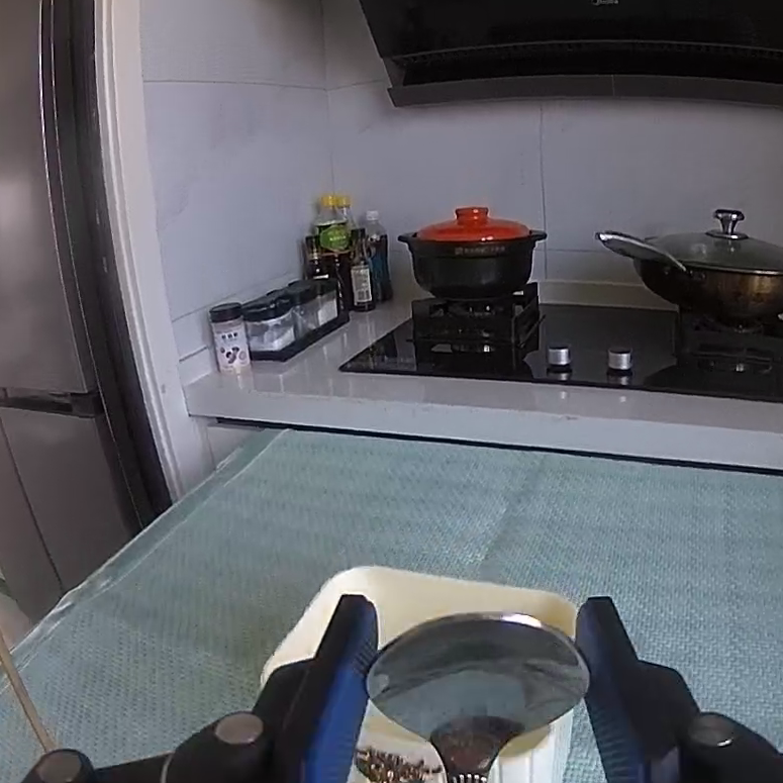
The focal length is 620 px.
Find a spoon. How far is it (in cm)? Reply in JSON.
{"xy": [469, 683], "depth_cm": 10.9}
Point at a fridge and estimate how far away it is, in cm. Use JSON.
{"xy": [8, 268], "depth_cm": 88.5}
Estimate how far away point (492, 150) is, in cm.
117.4
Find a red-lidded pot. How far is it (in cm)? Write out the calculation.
Position in the image: (474, 255)
Edge pixels: (410, 252), (532, 252)
Apparent size = 532 − 410 = 122 px
Physical size ≈ 20.1 cm
Depth = focal length × physical size / apparent size = 620 × 20.1 / 122 = 102.1 cm
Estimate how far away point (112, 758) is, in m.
0.377
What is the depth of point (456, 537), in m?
0.636
